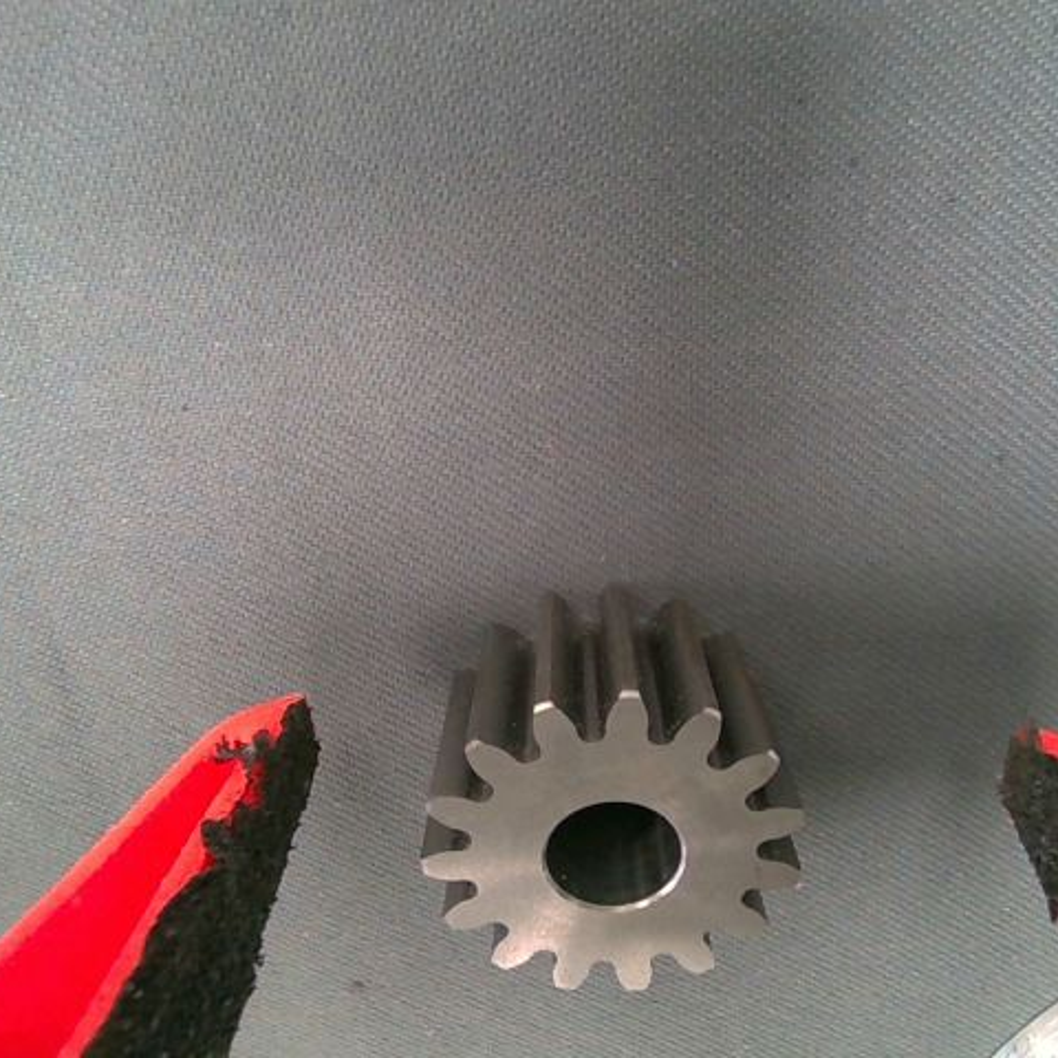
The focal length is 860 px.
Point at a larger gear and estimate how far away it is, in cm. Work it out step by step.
Location: (653, 854)
Edge pixels: (606, 961), (622, 589)
Size in pixels = √((622 - 606)² + (961 - 589)²) = 372 px
True size ≈ 4.2 cm
Distance from the camera = focal length · true size / size in pixels = 860 · 4.2 / 372 = 9.7 cm
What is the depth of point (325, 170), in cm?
8.9
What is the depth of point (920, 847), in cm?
12.9
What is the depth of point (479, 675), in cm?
10.2
